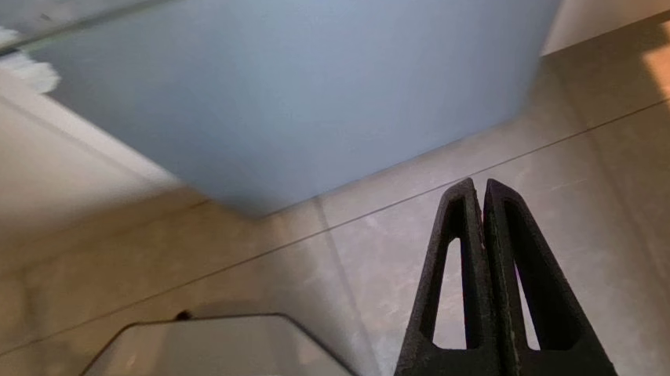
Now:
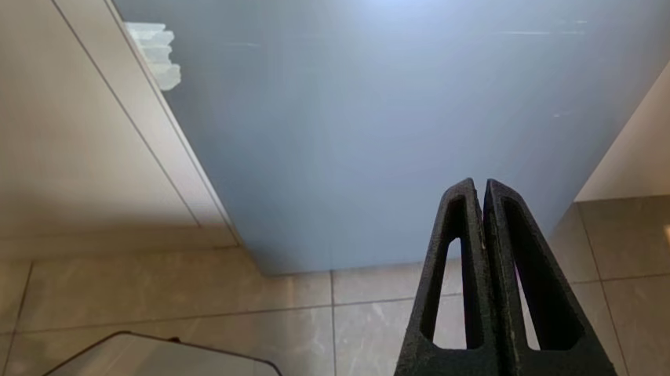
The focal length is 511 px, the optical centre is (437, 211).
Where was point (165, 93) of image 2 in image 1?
[51, 95]
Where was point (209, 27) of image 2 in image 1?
[55, 10]
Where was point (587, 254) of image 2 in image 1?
[567, 107]
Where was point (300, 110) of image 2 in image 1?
[208, 65]
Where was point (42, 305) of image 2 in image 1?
[51, 308]
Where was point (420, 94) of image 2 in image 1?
[333, 7]
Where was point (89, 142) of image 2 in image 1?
[7, 153]
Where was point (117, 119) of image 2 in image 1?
[22, 123]
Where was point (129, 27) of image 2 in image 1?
out of view
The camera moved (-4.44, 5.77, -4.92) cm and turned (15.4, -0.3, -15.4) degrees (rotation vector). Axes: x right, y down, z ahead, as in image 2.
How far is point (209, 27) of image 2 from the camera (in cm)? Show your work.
Same point in image 1: (55, 10)
Lens distortion: small
Corrected for the turn = (55, 10) rotated by (-15.4, 0.3, 15.4) degrees = (135, 72)
Parallax in x = 135 - 209 = -74 px
Pixels from centre = 135 - 437 = -302 px
Depth = (focal length × move right - pixels from centre × move ahead) / parallax = (511 × (-4.44) - (-302) × (-4.92)) / (-74) = (-2268.84 - 1485.84) / (-74) = -3754.68 / (-74) = 50.7 cm
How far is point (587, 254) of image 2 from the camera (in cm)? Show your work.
Same point in image 1: (567, 107)
Lens distortion: small
Corrected for the turn = (567, 107) rotated by (-15.4, 0.3, 15.4) degrees = (573, 282)
Parallax in y = 282 - 254 = 28 px
Pixels from centre = 282 - 211 = 71 px
Depth = (focal length × move down - pixels from centre × move ahead) / parallax = (511 × 5.77 - 71 × (-4.92)) / 28 = (2948.47 - (-349.32)) / 28 = 3297.79 / 28 = 117.8 cm
